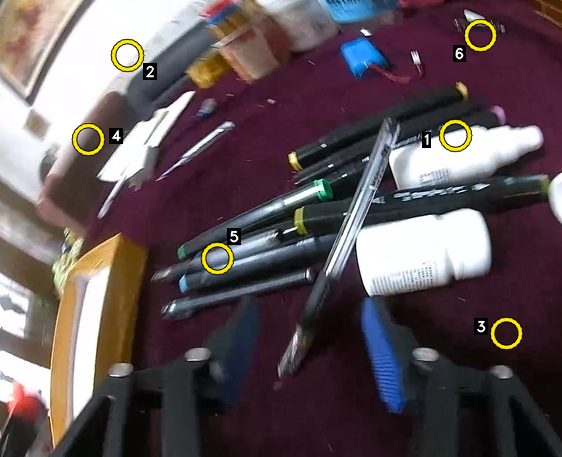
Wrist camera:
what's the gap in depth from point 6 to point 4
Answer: about 42.2 in
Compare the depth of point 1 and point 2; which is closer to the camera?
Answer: point 1
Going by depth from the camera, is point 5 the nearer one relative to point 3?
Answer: nope
